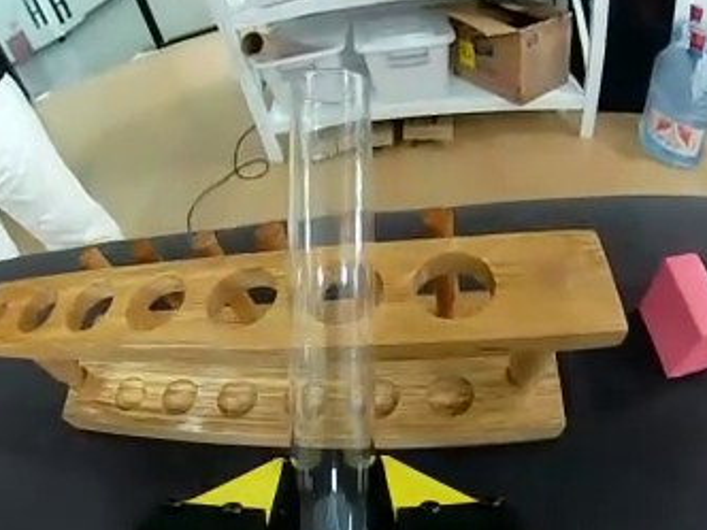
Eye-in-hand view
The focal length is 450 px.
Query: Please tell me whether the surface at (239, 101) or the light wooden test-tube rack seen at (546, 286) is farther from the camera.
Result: The surface at (239, 101).
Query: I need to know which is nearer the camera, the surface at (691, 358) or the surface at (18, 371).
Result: The surface at (691, 358).
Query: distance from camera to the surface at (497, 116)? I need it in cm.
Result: 155.4 cm.
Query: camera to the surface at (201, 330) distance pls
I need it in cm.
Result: 12.1 cm.
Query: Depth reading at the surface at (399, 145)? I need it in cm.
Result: 152.9 cm.
